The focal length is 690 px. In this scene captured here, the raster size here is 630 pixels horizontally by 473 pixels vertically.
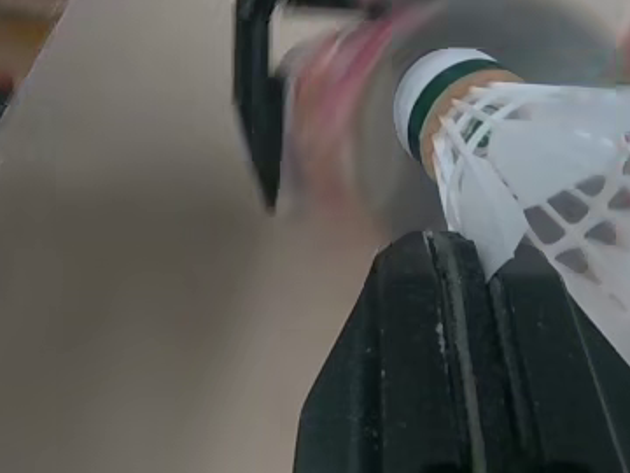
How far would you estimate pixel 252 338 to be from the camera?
23.4 cm

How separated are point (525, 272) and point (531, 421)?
0.019 m

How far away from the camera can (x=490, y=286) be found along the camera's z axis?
0.072m

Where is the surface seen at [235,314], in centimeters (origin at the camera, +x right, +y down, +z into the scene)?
(-2.6, 2.6, 24.1)

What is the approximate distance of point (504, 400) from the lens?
61mm

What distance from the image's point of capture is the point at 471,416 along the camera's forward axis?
59 mm

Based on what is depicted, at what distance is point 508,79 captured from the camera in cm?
15.3

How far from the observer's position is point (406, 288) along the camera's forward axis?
0.233 feet

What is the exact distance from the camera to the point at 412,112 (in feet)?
0.550

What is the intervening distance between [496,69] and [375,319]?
110 mm

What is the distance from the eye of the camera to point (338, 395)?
0.212ft

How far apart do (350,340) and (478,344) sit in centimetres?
1.3

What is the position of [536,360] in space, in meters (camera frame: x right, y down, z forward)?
(0.020, 0.011, 0.062)

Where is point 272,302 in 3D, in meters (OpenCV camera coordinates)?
(-0.014, 0.023, 0.247)

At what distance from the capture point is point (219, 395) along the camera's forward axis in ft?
0.713

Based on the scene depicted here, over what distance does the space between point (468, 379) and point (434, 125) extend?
10.3 cm
